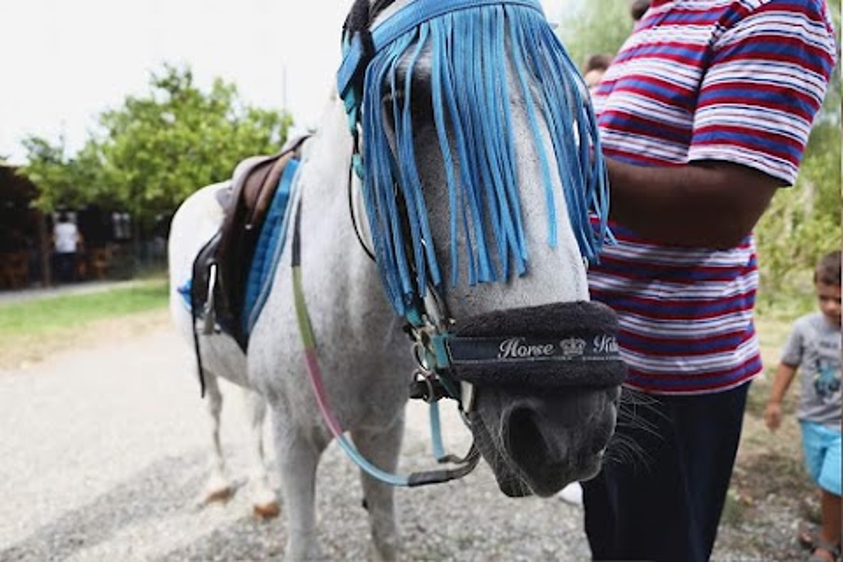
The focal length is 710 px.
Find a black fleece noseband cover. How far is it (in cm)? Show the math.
Position in the image: (540, 346)
Opposite edges: (448, 350), (617, 345)
Apparent size = √((617 - 448)² + (350 - 345)²) = 169 px
Real size ≈ 17.9 cm
Depth = focal length × real size / apparent size = 710 × 17.9 / 169 = 75.2 cm
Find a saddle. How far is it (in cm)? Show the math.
Position in the image: (237, 241)
Opposite edges: (206, 332), (299, 137)
Apparent size = √((299 - 206)² + (332 - 137)²) = 216 px
Real size ≈ 40.2 cm
Depth = focal length × real size / apparent size = 710 × 40.2 / 216 = 132.1 cm
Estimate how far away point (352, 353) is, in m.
1.116
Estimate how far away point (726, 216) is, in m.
0.873
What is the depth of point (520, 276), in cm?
76.7
